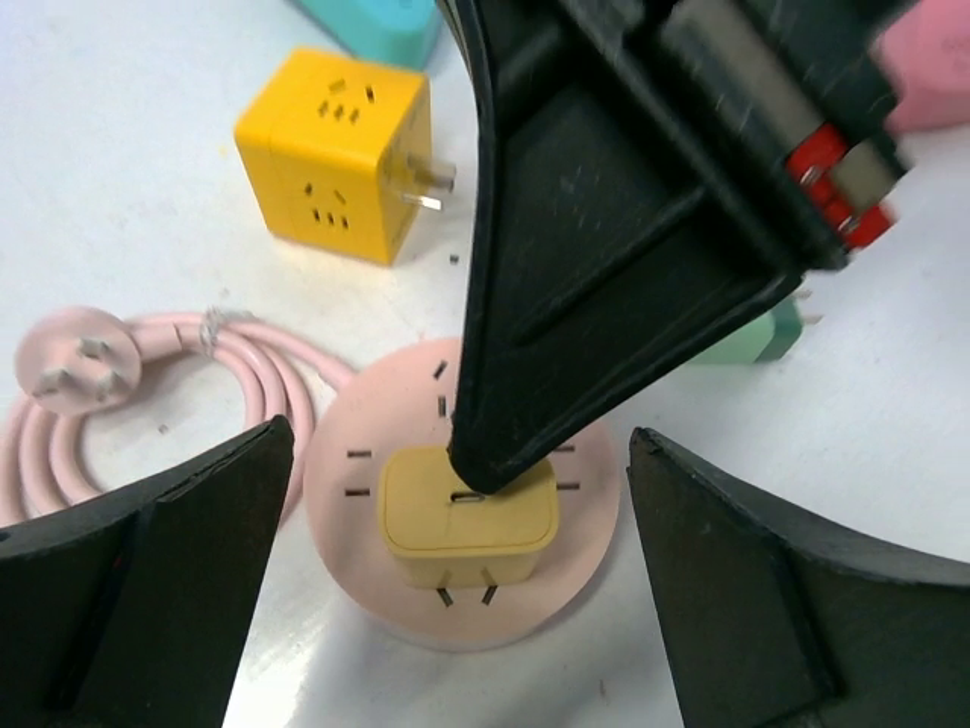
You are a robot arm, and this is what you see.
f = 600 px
Input: Tell me the move, in the camera's own directions (left/right, up/down, forward/back), that brings the small yellow adapter near x=452, y=537 to where the pink round socket hub near x=396, y=405 is.
Output: 22 mm to the left; 26 mm up; 62 mm forward
Input: what move in the camera's directions, left/right, up/down and forward/back, gets the small yellow adapter near x=452, y=537 to where the plug near x=335, y=135 is?
Output: 47 mm to the left; 125 mm up; 82 mm forward
Input: Compared with 40 mm, is the plug narrower? True or false?
Output: False
